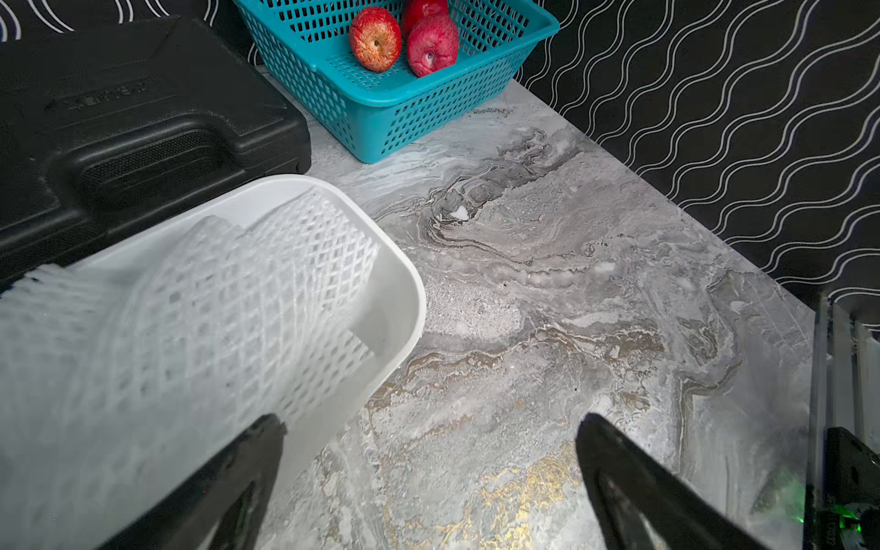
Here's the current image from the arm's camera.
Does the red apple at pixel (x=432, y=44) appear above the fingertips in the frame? yes
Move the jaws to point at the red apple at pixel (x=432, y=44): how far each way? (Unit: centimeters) 0.1 to the left and 14.3 up
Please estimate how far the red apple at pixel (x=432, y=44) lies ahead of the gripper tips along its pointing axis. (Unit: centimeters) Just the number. 42.3
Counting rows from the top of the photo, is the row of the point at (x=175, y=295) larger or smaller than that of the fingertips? smaller
